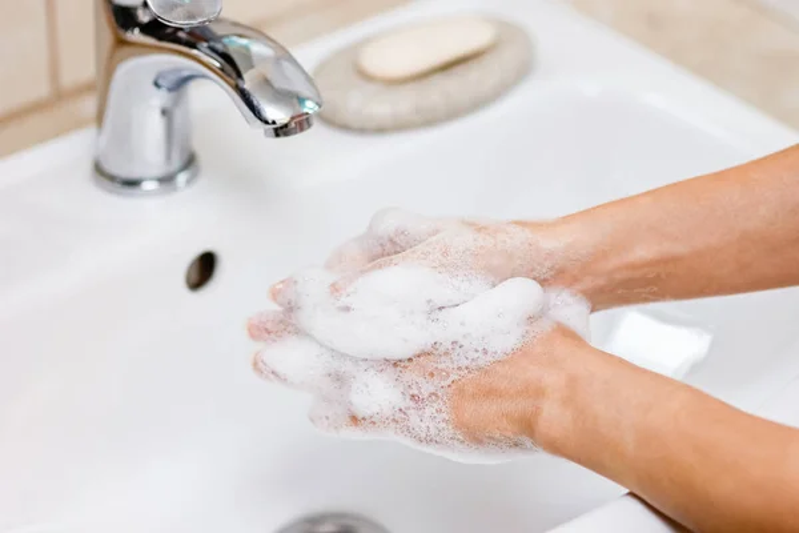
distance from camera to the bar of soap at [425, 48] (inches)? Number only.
40.4
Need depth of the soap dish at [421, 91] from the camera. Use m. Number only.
1.013
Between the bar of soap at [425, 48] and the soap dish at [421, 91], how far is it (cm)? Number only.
3.0
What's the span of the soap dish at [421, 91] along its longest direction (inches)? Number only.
4.8
